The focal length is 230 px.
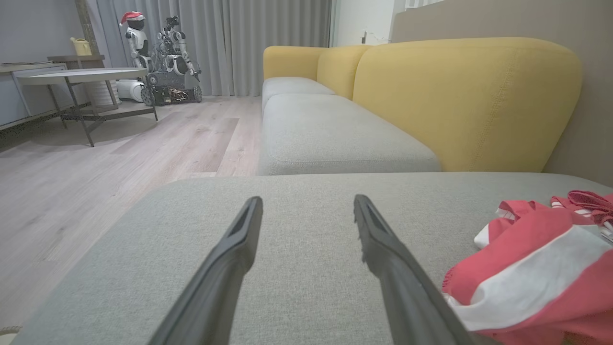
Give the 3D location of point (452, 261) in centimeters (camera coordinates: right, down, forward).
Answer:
(17.7, 9.6, 27.9)

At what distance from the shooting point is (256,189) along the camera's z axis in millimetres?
433

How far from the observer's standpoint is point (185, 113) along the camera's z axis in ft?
8.12

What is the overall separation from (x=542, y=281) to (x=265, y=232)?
11.02 inches

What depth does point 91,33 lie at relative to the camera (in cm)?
239.4

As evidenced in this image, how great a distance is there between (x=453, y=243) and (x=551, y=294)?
0.475ft

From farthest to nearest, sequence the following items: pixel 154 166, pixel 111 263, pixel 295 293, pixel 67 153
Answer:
pixel 67 153 > pixel 154 166 > pixel 111 263 > pixel 295 293

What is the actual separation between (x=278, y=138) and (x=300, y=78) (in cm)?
196.4

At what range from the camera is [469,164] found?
2.289 ft

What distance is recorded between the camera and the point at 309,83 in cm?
216.7

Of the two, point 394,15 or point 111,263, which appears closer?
point 111,263

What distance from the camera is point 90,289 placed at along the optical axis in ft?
0.81

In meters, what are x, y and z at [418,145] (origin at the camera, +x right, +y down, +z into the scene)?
(0.371, -0.124, 0.773)

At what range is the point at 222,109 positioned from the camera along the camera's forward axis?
8.768 ft

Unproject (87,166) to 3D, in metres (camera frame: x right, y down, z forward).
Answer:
(-1.265, -0.093, 1.297)

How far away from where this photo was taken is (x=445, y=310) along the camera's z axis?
5.5cm

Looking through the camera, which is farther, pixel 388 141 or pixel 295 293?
pixel 388 141

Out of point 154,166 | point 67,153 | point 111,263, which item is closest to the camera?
point 111,263

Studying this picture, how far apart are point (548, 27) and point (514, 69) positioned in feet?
1.18

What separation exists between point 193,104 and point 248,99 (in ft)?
2.52

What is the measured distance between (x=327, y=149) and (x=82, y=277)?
0.58 meters

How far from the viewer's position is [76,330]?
207mm

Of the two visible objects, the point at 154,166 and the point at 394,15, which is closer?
the point at 154,166
